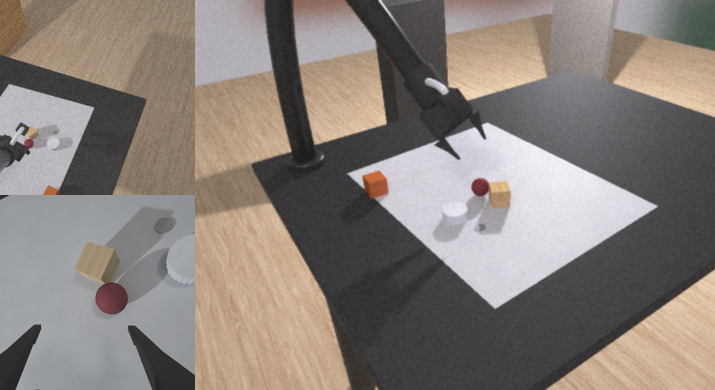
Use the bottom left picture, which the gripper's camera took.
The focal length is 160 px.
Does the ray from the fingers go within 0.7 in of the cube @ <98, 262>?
No.
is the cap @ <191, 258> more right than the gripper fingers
Yes.
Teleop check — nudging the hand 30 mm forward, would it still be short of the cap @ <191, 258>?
Yes.
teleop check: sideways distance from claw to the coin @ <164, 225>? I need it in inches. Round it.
Right by 4 in.
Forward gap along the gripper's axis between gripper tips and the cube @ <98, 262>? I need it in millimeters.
88 mm.
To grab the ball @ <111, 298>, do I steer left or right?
Right.
